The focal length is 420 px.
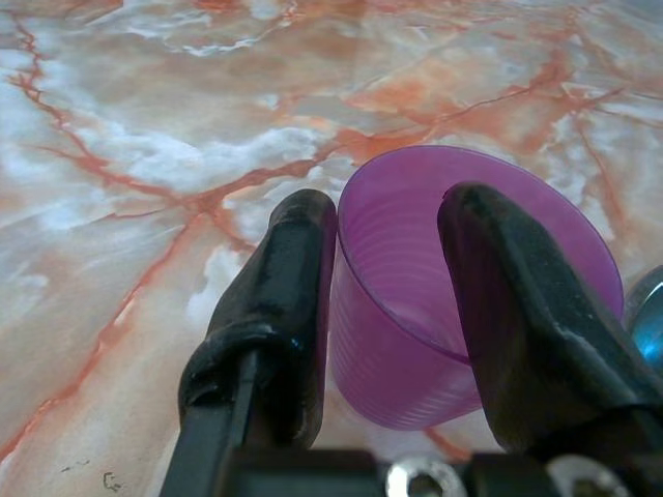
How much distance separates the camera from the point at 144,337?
0.552 ft

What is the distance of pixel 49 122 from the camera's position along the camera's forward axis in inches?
10.49

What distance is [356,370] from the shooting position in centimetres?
13.1

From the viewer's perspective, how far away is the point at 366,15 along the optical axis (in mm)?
458

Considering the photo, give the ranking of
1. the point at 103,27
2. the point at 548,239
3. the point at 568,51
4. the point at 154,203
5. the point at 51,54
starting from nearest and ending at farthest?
the point at 548,239 < the point at 154,203 < the point at 51,54 < the point at 103,27 < the point at 568,51

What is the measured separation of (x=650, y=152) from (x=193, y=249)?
0.335 meters

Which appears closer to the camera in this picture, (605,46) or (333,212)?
(333,212)

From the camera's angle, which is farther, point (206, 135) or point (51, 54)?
point (51, 54)

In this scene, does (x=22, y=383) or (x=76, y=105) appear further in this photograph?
(x=76, y=105)

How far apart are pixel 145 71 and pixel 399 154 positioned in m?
0.277

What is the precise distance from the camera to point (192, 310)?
7.06 inches

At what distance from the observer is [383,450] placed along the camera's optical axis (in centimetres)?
14.3

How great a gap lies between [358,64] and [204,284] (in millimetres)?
264

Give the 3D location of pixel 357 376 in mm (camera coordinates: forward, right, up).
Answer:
(133, 10, -44)

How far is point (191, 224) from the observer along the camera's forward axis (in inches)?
8.46

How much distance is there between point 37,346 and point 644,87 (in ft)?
1.679

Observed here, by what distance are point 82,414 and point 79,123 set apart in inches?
7.75

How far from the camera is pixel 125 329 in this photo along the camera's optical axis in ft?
0.557

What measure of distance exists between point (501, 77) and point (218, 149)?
274mm

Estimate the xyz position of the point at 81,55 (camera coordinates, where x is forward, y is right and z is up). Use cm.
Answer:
(33.4, -19.6, 14.5)

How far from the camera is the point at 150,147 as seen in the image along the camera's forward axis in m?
0.257

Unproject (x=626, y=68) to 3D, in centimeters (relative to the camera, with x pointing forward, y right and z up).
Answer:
(42.4, 30.4, 17.2)

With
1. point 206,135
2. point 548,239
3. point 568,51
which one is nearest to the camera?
point 548,239
